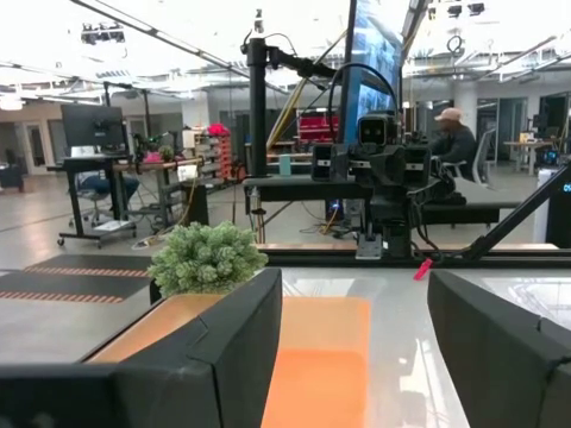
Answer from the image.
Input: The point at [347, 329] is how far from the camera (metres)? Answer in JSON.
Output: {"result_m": 0.448}
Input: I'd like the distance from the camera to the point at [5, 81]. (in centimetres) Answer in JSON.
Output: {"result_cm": 517.3}
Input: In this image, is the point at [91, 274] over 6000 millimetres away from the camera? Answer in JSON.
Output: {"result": false}
